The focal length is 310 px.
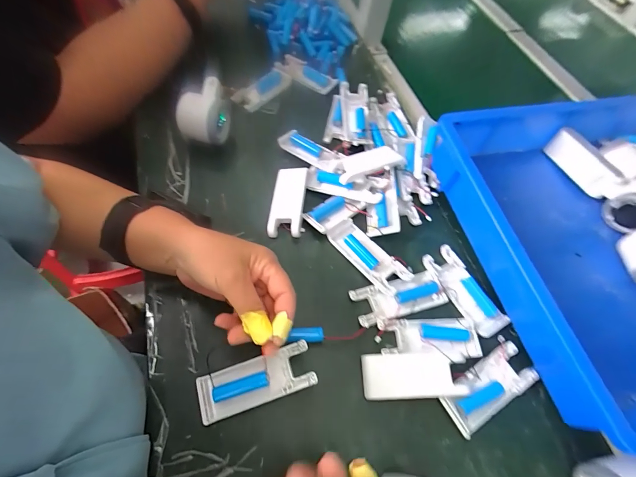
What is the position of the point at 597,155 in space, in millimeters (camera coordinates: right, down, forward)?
(376, -112, 420)

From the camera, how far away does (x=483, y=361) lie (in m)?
0.325

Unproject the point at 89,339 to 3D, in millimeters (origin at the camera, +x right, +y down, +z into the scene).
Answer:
(-183, 80, 249)

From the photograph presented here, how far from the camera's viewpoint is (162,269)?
0.299 metres

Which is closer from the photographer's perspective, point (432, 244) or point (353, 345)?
point (353, 345)

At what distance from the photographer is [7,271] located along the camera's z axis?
0.747 feet

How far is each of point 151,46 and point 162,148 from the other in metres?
0.161

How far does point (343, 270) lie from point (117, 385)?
9.33 inches

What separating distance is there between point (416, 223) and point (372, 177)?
82mm

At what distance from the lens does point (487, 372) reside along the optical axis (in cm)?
32.1

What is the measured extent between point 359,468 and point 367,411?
3.46 inches

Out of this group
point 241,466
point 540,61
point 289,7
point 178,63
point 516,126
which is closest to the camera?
point 241,466

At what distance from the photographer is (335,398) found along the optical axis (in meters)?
0.306

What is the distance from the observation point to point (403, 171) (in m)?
0.423

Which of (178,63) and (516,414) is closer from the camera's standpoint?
(516,414)

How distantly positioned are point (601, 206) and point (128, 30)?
70.0 centimetres

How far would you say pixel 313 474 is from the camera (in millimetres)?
212

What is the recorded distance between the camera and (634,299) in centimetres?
36.9

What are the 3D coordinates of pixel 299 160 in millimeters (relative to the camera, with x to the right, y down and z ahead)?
(-26, -110, 437)

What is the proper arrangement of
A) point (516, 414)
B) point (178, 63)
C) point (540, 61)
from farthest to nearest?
point (540, 61), point (178, 63), point (516, 414)

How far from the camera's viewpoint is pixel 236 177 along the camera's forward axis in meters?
0.430

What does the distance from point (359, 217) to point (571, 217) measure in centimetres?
29.8

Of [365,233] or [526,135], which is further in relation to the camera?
[526,135]
